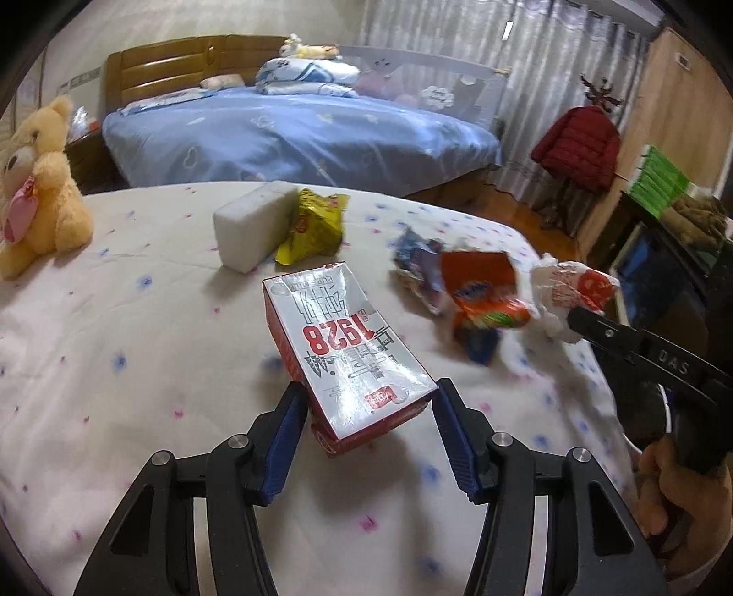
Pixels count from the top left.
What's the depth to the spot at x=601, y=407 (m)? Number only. 0.171
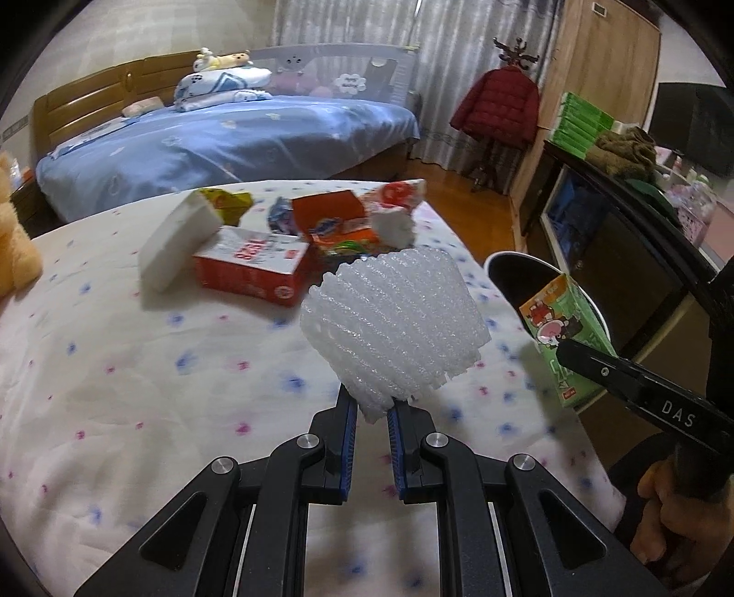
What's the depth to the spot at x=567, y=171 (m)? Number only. 0.862
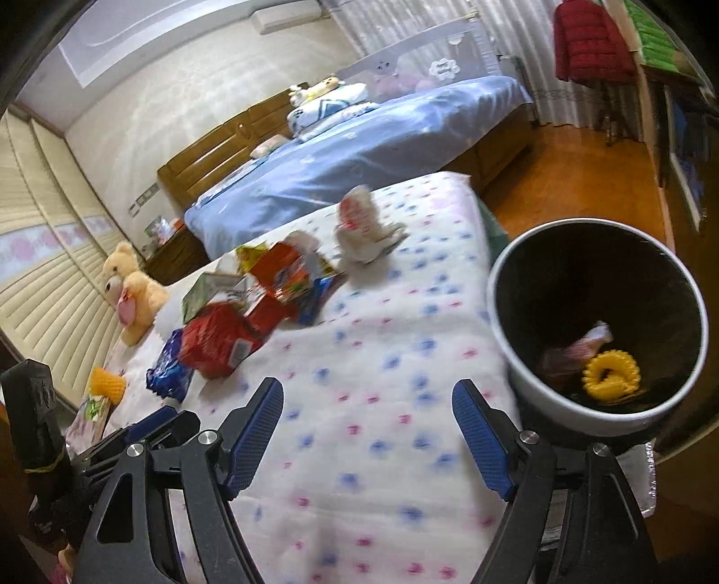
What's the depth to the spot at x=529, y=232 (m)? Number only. 0.222
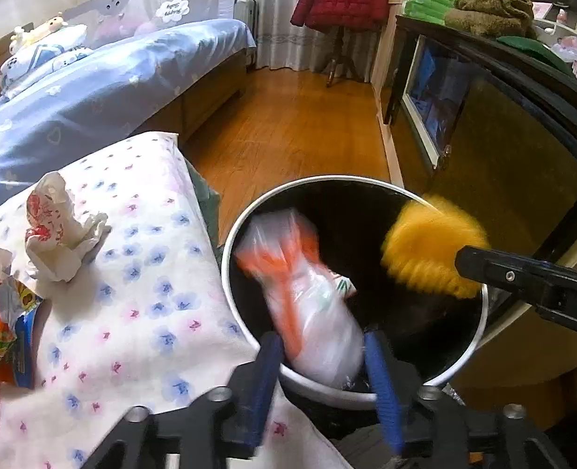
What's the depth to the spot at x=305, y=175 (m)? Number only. 1.076
